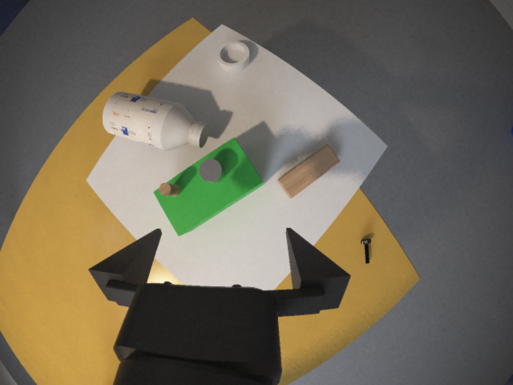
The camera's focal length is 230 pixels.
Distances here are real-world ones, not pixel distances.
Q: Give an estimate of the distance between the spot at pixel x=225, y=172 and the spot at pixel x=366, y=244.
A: 8.0 in
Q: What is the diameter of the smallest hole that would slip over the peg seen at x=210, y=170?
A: 0.9 in
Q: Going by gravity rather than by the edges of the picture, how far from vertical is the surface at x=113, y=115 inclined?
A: 71 deg
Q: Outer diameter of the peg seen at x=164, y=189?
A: 0.5 in
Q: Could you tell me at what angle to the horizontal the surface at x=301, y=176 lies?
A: 0 deg
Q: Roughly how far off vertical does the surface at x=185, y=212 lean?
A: 90 deg
